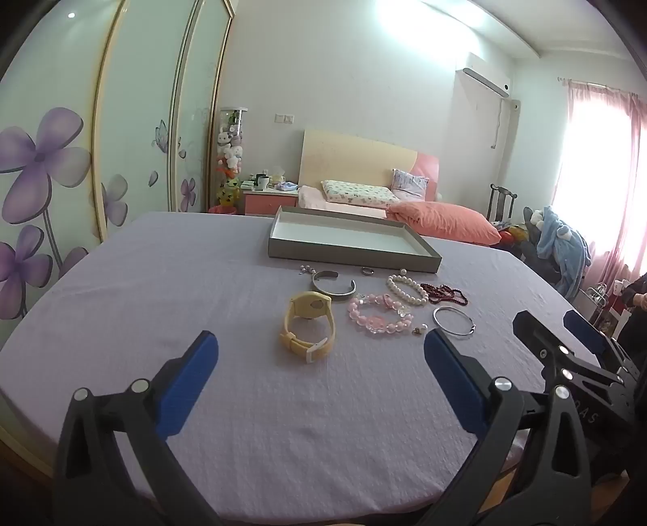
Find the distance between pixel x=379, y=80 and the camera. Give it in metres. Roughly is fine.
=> ~1.95 m
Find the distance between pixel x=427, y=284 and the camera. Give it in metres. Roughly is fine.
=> ~0.41 m
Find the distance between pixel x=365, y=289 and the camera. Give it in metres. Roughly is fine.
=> ~0.38 m
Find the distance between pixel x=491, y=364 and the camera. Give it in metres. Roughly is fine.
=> ~0.25 m
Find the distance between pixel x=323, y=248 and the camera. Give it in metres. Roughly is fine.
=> ~0.42 m
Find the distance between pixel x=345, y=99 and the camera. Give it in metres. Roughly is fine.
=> ~2.03 m
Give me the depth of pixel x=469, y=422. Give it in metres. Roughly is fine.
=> ~0.06 m
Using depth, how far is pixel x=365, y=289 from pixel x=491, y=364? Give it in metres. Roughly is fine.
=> ~0.22 m
